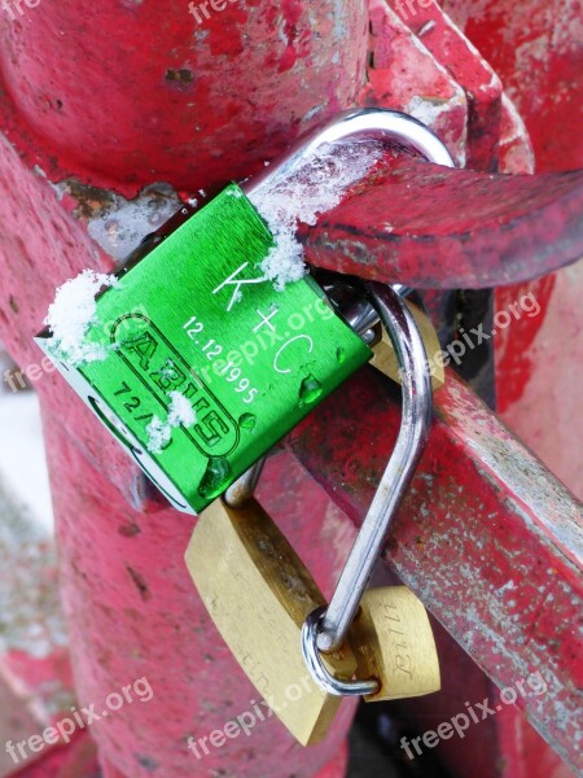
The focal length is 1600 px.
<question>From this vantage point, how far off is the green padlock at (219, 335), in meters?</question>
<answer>Around 0.24m.</answer>
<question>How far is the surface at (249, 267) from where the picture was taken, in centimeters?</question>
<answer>Around 24cm.</answer>
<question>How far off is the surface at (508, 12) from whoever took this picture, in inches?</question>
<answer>Around 13in.</answer>
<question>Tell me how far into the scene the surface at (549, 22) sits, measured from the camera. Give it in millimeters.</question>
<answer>Around 344mm.</answer>
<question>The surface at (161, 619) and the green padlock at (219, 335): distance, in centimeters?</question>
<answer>Around 11cm.</answer>
